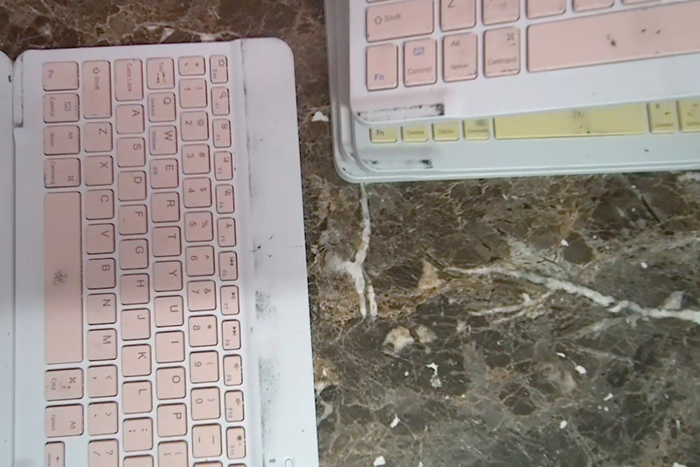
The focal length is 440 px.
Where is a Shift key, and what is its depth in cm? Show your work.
Pixel: (403, 19)
Opposite edges: (366, 24), (433, 15)
Size in pixels = sqrt((433 - 366)^2 + (24 - 15)^2) = 68 px
True size ≈ 3.0 cm
Distance from the camera = focal length * true size / size in pixels = 440 * 3.0 / 68 = 19.4 cm
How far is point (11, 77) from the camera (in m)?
0.230
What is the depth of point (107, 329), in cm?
22.0
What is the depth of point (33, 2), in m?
0.240
